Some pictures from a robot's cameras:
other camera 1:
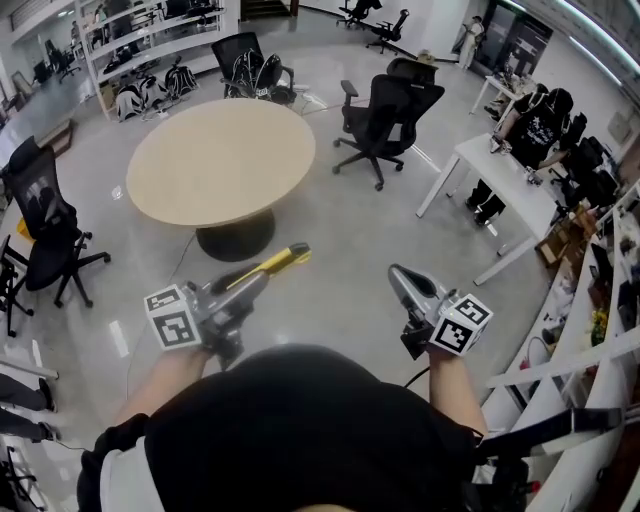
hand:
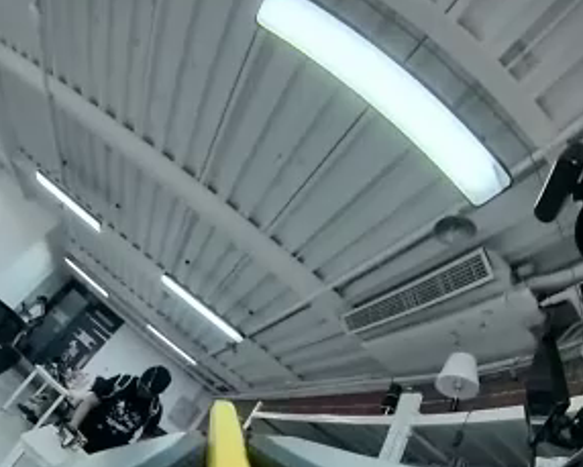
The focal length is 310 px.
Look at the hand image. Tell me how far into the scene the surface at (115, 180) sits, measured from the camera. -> 3.17 m
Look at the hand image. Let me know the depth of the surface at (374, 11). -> 1.31 m
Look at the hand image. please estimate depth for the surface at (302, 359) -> 3.81 m
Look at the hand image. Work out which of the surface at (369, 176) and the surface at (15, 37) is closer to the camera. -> The surface at (369, 176)
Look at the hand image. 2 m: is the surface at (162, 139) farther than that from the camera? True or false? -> True
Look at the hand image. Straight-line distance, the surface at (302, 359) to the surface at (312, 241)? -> 2.10 m
